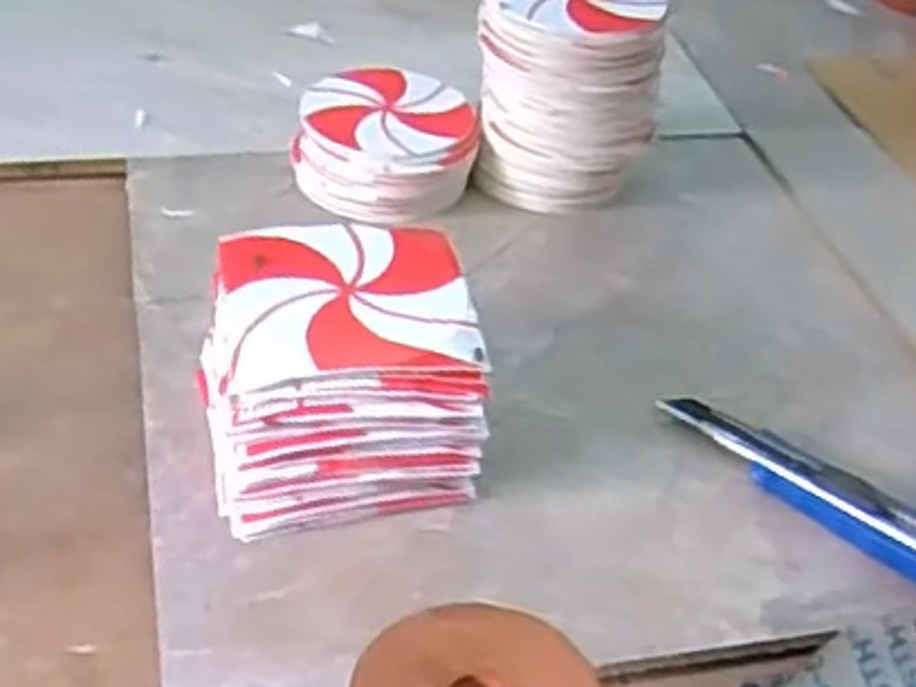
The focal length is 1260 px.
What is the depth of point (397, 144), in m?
0.72
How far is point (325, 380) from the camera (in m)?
0.51
